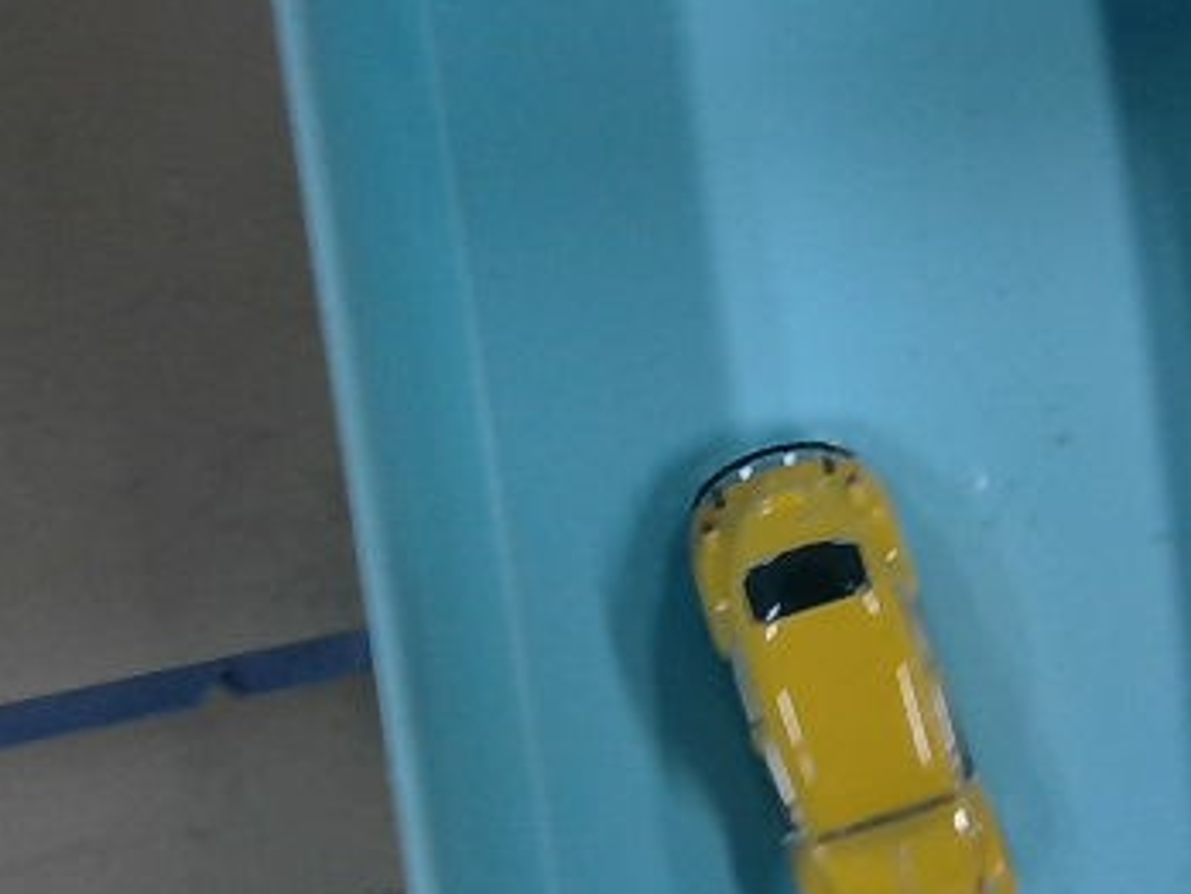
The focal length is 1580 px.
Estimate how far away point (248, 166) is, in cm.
36.8
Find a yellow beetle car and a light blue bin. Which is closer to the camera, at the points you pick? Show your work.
Yellow beetle car: at (850, 700), depth ≈ 33.5 cm
Light blue bin: at (330, 220), depth ≈ 26.9 cm
Comparison: 26.9 < 33.5
Answer: light blue bin
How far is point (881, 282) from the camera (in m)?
0.372
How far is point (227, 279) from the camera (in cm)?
36.9
